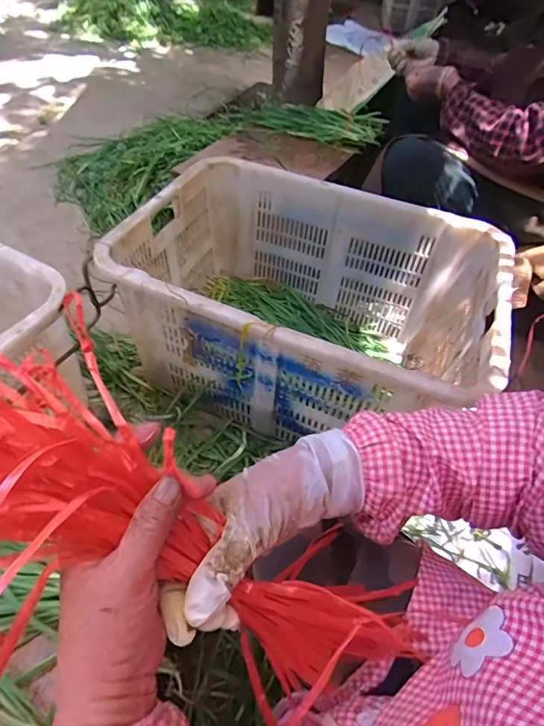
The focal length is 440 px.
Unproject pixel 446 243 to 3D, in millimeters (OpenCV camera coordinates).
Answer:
(348, -239, 874)

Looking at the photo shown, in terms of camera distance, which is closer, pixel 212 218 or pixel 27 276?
pixel 27 276

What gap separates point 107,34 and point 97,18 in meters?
0.107

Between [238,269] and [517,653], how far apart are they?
0.975 metres

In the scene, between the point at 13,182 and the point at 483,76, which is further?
the point at 13,182

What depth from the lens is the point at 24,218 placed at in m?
1.315

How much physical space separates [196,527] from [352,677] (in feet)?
0.683

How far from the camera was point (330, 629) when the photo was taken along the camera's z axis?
11.67 inches

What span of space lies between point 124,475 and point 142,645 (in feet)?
0.281

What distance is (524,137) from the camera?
0.800 meters

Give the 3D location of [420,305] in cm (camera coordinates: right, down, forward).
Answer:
(33.8, -13.1, 99.2)

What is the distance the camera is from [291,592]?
0.287 metres

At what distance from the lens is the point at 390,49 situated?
100.2cm

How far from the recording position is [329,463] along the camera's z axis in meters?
0.304

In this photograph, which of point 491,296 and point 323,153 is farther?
point 323,153

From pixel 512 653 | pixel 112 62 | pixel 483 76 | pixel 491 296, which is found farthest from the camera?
pixel 112 62

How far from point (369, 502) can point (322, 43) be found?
1744 millimetres

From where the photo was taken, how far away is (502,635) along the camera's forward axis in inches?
10.49

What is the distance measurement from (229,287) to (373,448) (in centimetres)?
79.9

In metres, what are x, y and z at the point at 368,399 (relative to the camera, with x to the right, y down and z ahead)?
(0.150, 0.057, 0.677)

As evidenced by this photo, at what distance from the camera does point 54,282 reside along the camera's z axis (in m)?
0.675

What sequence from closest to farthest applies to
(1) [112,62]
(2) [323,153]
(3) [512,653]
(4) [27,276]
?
(3) [512,653] < (4) [27,276] < (2) [323,153] < (1) [112,62]

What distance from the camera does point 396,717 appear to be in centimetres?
27.8
